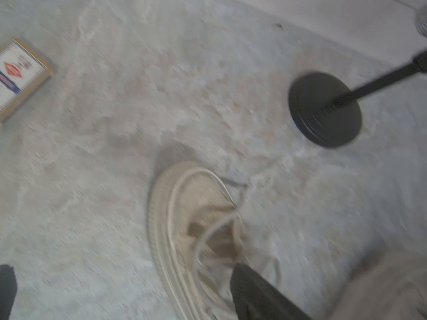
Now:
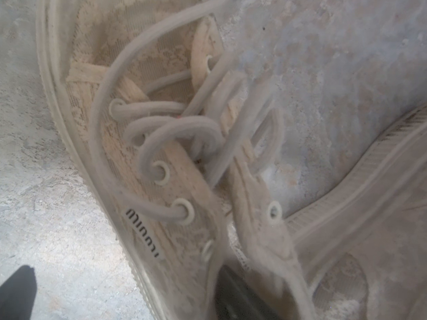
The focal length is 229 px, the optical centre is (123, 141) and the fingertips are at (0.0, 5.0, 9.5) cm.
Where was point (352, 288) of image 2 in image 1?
out of view
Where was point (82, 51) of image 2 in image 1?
[182, 227]
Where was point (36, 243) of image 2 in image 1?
out of view
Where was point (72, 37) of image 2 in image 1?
[178, 222]
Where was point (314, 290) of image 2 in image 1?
out of view
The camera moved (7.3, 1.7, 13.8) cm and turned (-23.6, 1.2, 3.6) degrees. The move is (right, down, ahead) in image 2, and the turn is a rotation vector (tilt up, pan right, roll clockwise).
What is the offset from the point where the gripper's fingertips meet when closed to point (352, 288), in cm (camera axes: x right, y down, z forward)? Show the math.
In image 1: out of view, so can't triangulate
Estimated depth ≈ 12.8 cm
Right of the camera ≈ 12.9 cm
Down from the camera ≈ 7.7 cm
Offset = (right, down, depth) - fingertips = (12.9, 7.7, 12.8) - (0.0, 5.0, 9.5) = (12.9, 2.7, 3.3) cm
Between the fingers? no
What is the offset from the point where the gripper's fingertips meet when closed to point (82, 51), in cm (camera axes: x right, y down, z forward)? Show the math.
In image 1: (182, 227)
Lens distortion: small
Without the rotation = (182, 227) rotated by (23.6, -1.2, -3.6) degrees = (176, 125)
Parallax in x = 176 - 82 = 94 px
Pixels from centre = 176 - 123 = 53 px
Depth = (focal length × move right - pixels from centre × move ahead) / parallax = (229 × 7.3 - 53 × 13.8) / 94 = (1671.7 - 731.4) / 94 = 940.3 / 94 = 10.0 cm
Right of the camera ≈ -1.8 cm
Down from the camera ≈ -3.7 cm
Offset = (right, down, depth) - fingertips = (-1.8, -3.7, 10.0) - (0.0, 5.0, 9.5) = (-1.8, -8.7, 0.5) cm
Between the fingers? no
